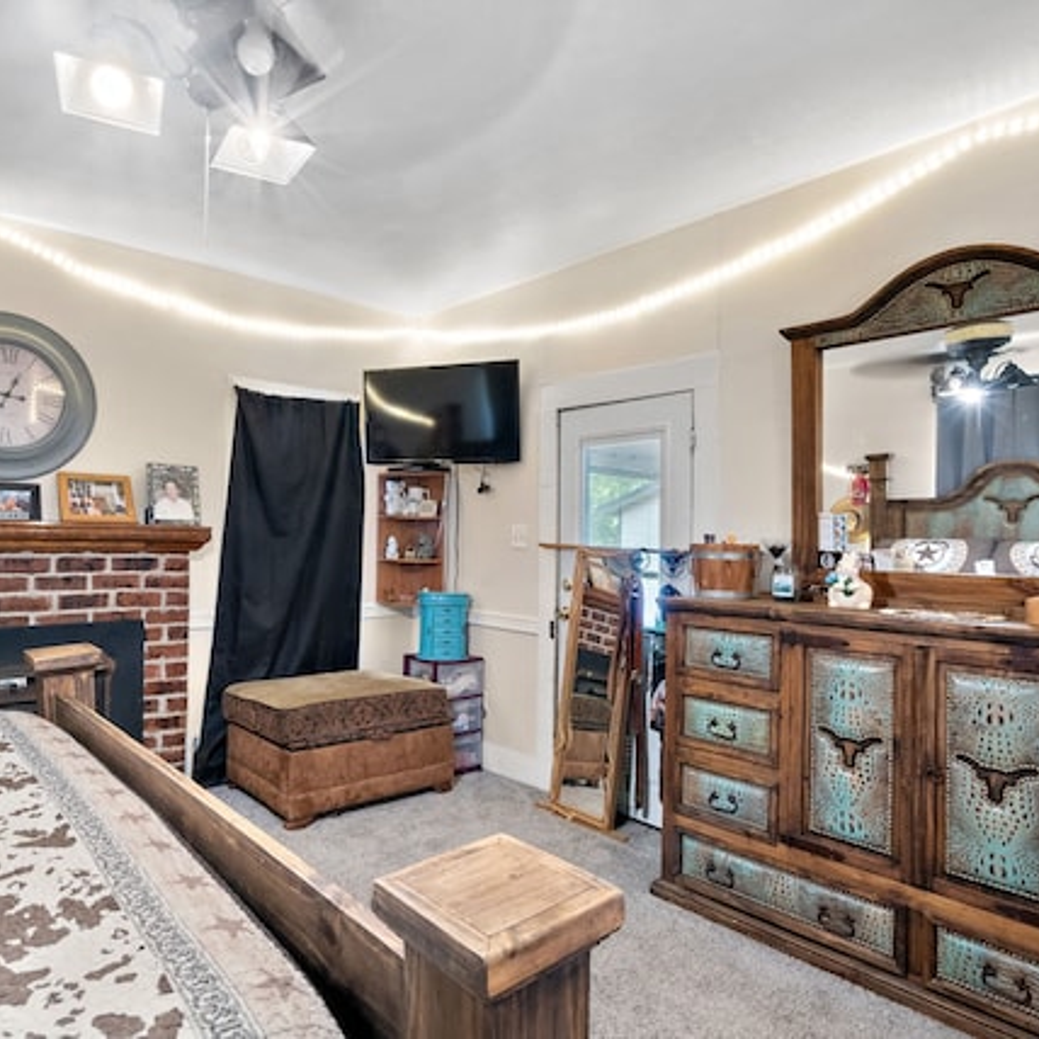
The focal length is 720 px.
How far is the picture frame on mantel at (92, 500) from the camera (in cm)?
326.6
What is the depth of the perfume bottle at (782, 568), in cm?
255.1
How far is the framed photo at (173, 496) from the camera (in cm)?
348.2
